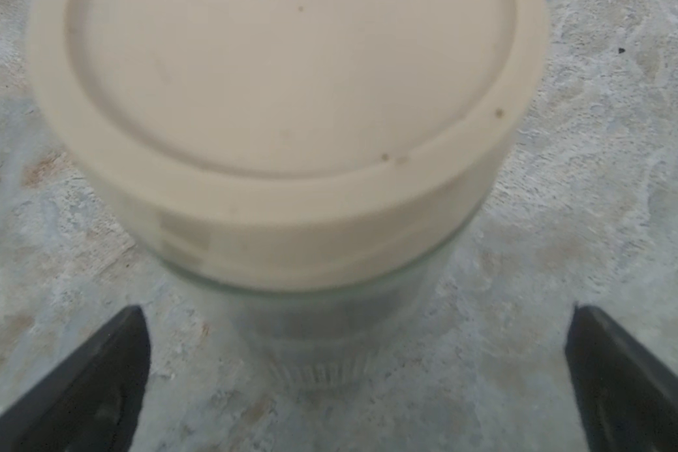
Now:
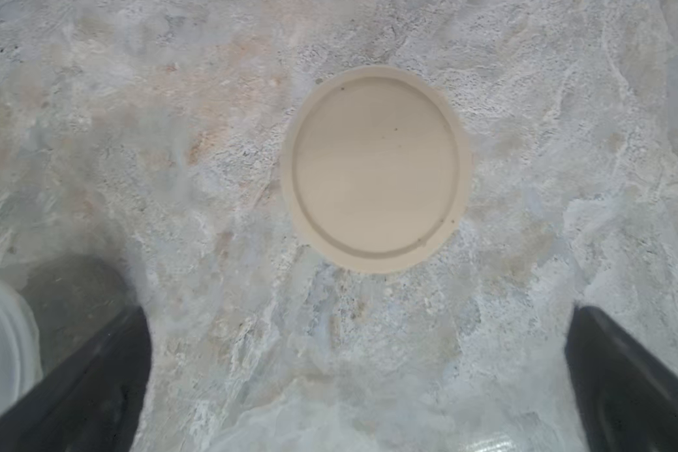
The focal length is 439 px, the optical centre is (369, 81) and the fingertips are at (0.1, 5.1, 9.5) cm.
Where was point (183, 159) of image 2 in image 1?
[17, 177]
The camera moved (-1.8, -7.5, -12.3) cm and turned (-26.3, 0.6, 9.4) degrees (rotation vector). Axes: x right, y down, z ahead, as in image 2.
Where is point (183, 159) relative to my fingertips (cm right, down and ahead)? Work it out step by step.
In image 1: (17, 177)
Lens distortion: small
Corrected for the turn = (17, 177) rotated by (26.3, -0.6, -9.4) degrees = (21, 30)
Shift in x = 21 − 183 = -162 px
Pixels from centre = 21 − 369 = -348 px
Depth = (focal length × move right − pixels from centre × move ahead) ÷ shift = (439 × (-1.8) − (-348) × (-12.3)) ÷ (-162) = (-790.2 − 4280.4) ÷ (-162) = -5070.6 ÷ (-162) = 31.3 cm
Right of the camera ≈ -13.2 cm
Down from the camera ≈ 5.2 cm
From the fingertips = (right, down, depth) − fingertips = (-13.2, 5.2, 31.3) − (0.1, 5.1, 9.5) = (-13.3, 0.1, 21.8) cm
Between the fingers? no
